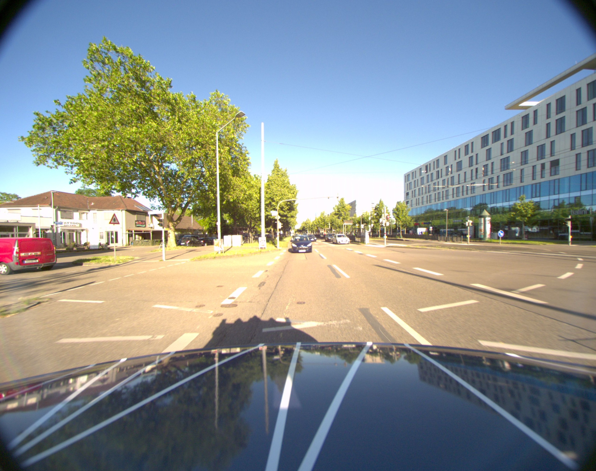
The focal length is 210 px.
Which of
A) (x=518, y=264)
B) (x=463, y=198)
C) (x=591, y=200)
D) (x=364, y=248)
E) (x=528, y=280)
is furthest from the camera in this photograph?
(x=463, y=198)

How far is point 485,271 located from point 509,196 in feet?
173

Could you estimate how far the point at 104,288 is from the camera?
7.16 meters

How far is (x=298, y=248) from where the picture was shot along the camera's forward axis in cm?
1696

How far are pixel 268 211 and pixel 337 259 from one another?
63.2 ft

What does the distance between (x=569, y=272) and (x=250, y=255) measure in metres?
16.6

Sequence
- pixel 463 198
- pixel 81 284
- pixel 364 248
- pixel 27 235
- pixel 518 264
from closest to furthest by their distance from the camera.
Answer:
1. pixel 81 284
2. pixel 518 264
3. pixel 364 248
4. pixel 27 235
5. pixel 463 198

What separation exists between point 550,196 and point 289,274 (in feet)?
178

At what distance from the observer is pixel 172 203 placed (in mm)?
25497

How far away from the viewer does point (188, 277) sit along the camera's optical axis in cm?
888

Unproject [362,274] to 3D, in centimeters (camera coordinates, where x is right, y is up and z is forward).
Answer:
(250, -144, 819)

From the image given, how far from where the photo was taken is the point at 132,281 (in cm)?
835

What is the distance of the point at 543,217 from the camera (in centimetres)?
3829

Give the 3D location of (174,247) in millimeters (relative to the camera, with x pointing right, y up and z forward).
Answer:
(-14390, -1164, 24235)

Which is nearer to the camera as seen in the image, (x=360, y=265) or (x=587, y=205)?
(x=360, y=265)

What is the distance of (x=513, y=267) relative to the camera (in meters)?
8.87

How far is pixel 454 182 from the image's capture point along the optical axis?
60068 mm

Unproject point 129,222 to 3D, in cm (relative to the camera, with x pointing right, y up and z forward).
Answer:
(-3076, 278, 3795)

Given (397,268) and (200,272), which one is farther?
(200,272)

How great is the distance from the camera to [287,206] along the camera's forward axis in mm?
29608

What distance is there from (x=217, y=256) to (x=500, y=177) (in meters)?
61.5

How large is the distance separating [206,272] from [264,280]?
369 centimetres

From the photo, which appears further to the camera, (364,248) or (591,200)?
(591,200)
